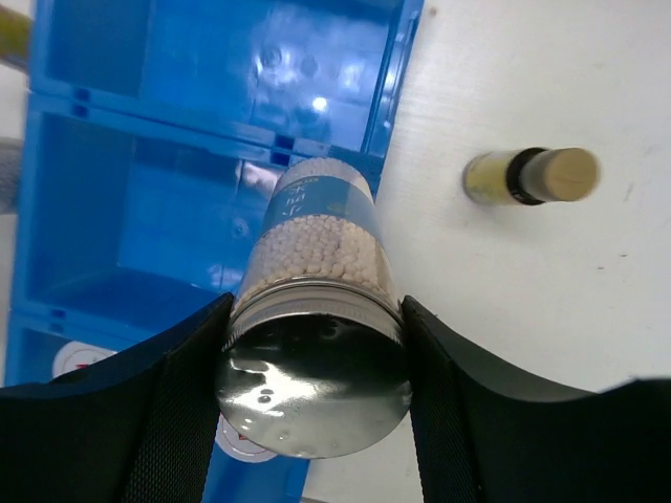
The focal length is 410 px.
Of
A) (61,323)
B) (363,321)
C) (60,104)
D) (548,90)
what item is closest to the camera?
(363,321)

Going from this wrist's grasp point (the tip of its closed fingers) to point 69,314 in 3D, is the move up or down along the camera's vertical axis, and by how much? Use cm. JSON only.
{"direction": "down", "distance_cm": 2.4}

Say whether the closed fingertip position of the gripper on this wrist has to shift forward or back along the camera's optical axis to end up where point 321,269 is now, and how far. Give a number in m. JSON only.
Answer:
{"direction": "back", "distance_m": 0.033}

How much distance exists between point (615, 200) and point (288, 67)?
0.306 meters

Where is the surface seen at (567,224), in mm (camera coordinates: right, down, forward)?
(205, -29, 361)

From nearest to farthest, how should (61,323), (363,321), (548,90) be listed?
1. (363,321)
2. (61,323)
3. (548,90)

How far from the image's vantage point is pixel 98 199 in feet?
1.103

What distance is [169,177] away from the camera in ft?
1.222

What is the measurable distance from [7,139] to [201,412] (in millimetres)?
367

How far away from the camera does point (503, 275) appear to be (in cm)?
37.3

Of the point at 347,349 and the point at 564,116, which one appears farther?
the point at 564,116

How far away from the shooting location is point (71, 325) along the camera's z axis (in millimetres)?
291

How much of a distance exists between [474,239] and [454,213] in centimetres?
3.0

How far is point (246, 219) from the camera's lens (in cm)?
37.7

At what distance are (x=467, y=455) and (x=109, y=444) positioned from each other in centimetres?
6.2

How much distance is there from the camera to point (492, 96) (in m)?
0.345

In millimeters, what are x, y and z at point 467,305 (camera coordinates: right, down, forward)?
(122, 44, 380)

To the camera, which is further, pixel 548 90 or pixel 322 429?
pixel 548 90

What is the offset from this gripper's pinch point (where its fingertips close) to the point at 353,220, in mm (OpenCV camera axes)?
(13, -30, 2)

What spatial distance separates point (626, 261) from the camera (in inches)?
14.29

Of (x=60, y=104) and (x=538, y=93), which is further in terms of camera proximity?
(x=538, y=93)

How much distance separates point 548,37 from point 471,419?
36.7 centimetres

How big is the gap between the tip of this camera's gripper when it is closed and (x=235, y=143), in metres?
0.151

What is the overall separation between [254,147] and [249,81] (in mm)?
128

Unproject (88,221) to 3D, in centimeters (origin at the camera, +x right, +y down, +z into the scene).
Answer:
(-20.1, -2.9, 33.1)

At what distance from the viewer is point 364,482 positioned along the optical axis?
0.422 meters

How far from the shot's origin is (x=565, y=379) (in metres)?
0.387
